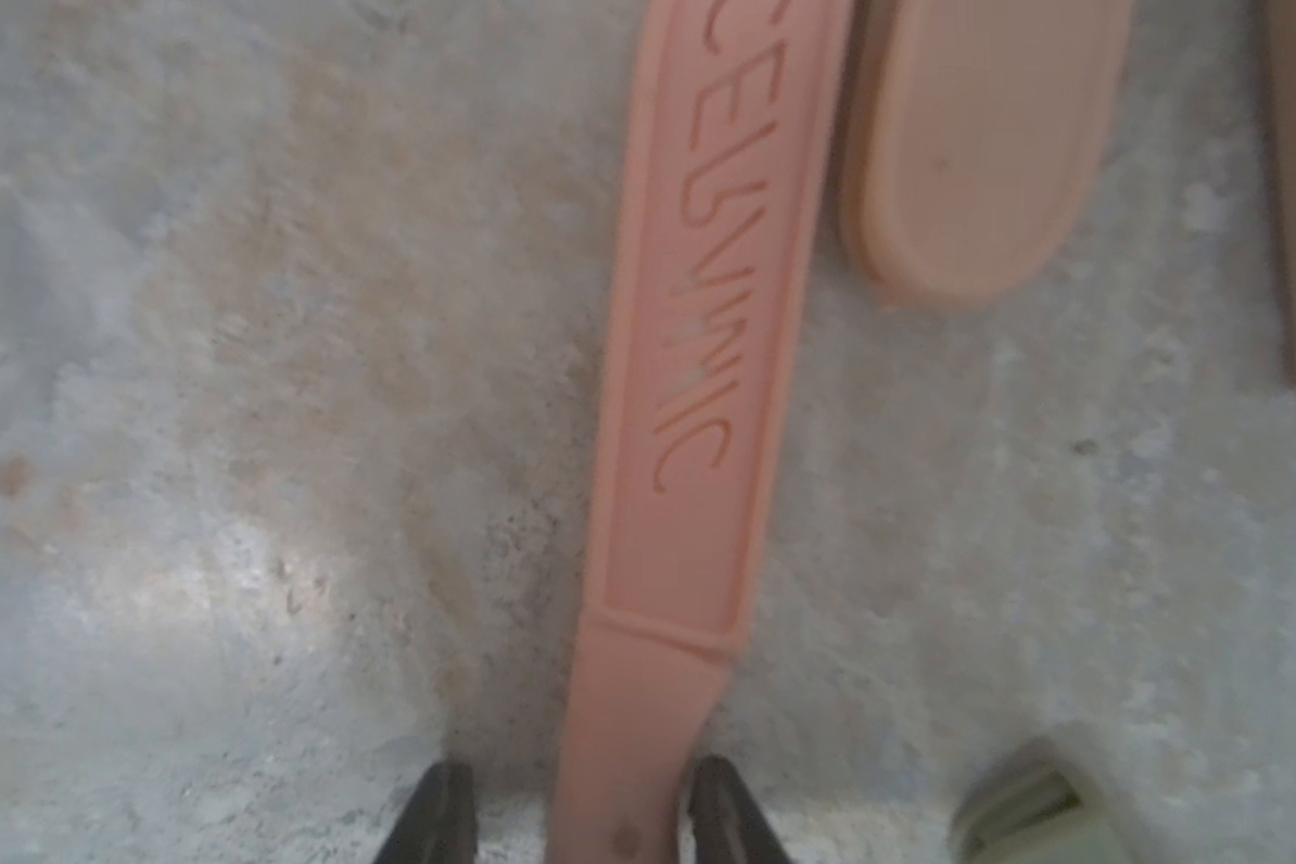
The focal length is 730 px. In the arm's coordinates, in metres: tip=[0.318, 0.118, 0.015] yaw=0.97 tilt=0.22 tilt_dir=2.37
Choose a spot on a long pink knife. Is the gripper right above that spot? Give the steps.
Long pink knife: pixel (703, 246)
Spot straight below the gripper: (585, 783)
Offset right in the picture ≈ 0.011 m
Offset up in the picture ≈ 0.065 m
Picture right, in the arm's axes = (cos(yaw), sin(yaw)) = (cos(0.97), sin(0.97)) = (0.565, 0.825)
Picture up, in the arm's axes = (-sin(yaw), cos(yaw)) = (-0.825, 0.565)
Move = offset right * picture right + offset up * picture up = 0.011 * (0.565, 0.825) + 0.065 * (-0.825, 0.565) = (-0.047, 0.046) m
New position = tip + move = (0.318, 0.118) + (-0.047, 0.046) = (0.271, 0.164) m
Length of the move = sqrt((-0.047)^2 + 0.046^2) = 0.066 m
Lined up (within 0.02 m)? 0.066 >= 0.02, so no
